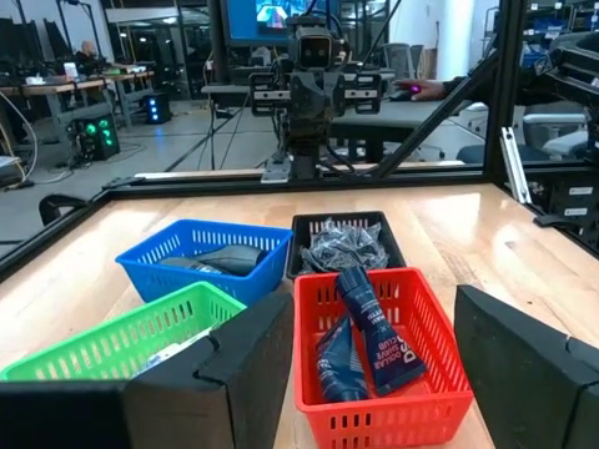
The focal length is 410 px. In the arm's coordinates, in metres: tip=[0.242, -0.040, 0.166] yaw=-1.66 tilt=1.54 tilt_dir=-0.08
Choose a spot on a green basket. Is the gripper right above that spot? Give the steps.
Green basket: pixel (105, 353)
Going straight down, the gripper lands: below the picture
Error right in the picture ≈ -0.190 m
Error up in the picture ≈ 0.152 m
Picture right, in the arm's axes = (cos(yaw), sin(yaw)) = (cos(-1.66), sin(-1.66)) = (-0.089, -0.996)
Picture up, in the arm's axes = (-sin(yaw), cos(yaw)) = (0.996, -0.089)
Move = error right * picture right + error up * picture up = -0.190 * (-0.089, -0.996) + 0.152 * (0.996, -0.089) = (0.168, 0.176) m
Target = tip + move = (0.242, -0.040) + (0.168, 0.176) = (0.410, 0.136) m
Length of the move = sqrt(0.168^2 + 0.176^2) = 0.243 m
Lined up (within 0.02 m)? 0.243 >= 0.02, so no
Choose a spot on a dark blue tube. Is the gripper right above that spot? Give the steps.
Dark blue tube: pixel (397, 366)
Going straight down, the gripper lands: below the picture
Error right in the picture ≈ 0.031 m
Error up in the picture ≈ 0.155 m
Picture right, in the arm's axes = (cos(yaw), sin(yaw)) = (cos(-1.66), sin(-1.66)) = (-0.089, -0.996)
Picture up, in the arm's axes = (-sin(yaw), cos(yaw)) = (0.996, -0.089)
Move = error right * picture right + error up * picture up = 0.031 * (-0.089, -0.996) + 0.155 * (0.996, -0.089) = (0.152, -0.045) m
Target = tip + move = (0.242, -0.040) + (0.152, -0.045) = (0.394, -0.085) m
Length of the move = sqrt(0.152^2 + (-0.045)^2) = 0.159 m
Lined up (within 0.02 m)? 0.159 >= 0.02, so no
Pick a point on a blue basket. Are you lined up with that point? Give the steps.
Blue basket: pixel (191, 237)
Going straight down, the gripper lands: below the picture
Error right in the picture ≈ -0.195 m
Error up in the picture ≈ 0.363 m
Picture right, in the arm's axes = (cos(yaw), sin(yaw)) = (cos(-1.66), sin(-1.66)) = (-0.089, -0.996)
Picture up, in the arm's axes = (-sin(yaw), cos(yaw)) = (0.996, -0.089)
Move = error right * picture right + error up * picture up = -0.195 * (-0.089, -0.996) + 0.363 * (0.996, -0.089) = (0.379, 0.162) m
Target = tip + move = (0.242, -0.040) + (0.379, 0.162) = (0.621, 0.122) m
Length of the move = sqrt(0.379^2 + 0.162^2) = 0.412 m
Lined up (within 0.02 m)? 0.412 >= 0.02, so no
